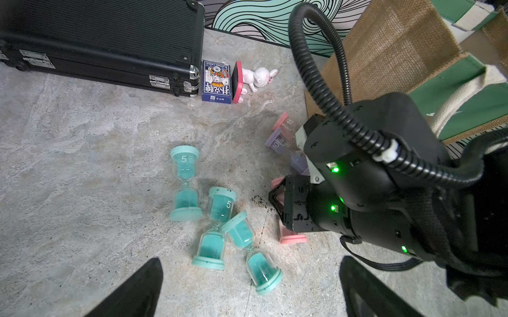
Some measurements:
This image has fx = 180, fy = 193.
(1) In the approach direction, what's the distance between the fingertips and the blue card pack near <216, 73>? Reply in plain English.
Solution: About 34.9 cm.
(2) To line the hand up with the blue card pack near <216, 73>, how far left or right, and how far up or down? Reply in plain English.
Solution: 7.2 cm to the left and 7.5 cm up, roughly.
